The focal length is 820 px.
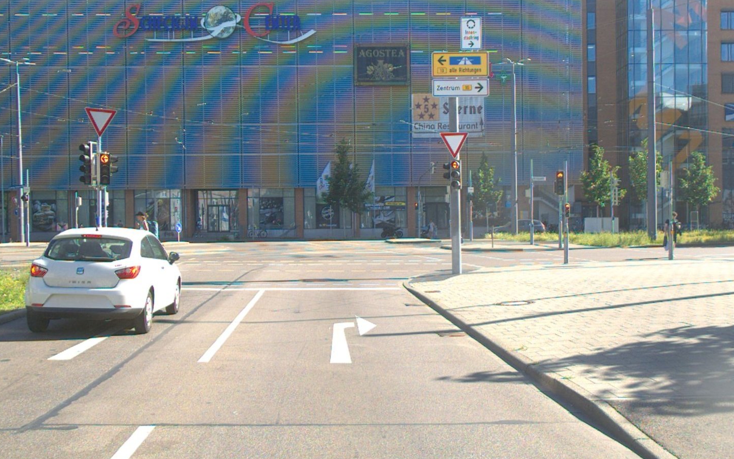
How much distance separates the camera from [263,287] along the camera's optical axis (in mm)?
20130

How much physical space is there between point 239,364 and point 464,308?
20.4 ft

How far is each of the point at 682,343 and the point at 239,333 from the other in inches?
239

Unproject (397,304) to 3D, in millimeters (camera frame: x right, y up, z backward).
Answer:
(609, -1407, -16169)

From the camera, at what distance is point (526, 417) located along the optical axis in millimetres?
6805

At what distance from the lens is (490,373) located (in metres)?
8.90

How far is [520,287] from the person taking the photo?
18.3 meters

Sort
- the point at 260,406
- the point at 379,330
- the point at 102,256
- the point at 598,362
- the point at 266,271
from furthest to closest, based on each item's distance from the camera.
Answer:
the point at 266,271
the point at 379,330
the point at 102,256
the point at 598,362
the point at 260,406

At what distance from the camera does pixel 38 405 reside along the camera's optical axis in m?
7.30

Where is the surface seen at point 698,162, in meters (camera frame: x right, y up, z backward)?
(29.74, 5.70, -73.61)

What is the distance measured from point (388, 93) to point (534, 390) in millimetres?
71857

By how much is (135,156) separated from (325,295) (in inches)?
2513

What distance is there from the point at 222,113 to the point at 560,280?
2455 inches

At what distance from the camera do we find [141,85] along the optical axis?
7803 cm

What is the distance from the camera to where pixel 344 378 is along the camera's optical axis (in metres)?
8.56

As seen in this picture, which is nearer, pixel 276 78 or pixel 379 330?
pixel 379 330

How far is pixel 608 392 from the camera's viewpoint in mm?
7370

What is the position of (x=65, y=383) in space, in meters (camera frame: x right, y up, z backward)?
(-3.01, -1.46, -8.26)

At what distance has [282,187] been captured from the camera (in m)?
78.4

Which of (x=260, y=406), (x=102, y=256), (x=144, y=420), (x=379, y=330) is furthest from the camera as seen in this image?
(x=379, y=330)

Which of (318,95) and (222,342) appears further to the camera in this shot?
(318,95)

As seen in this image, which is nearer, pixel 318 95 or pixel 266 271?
pixel 266 271

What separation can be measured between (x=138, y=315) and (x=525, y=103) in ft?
234
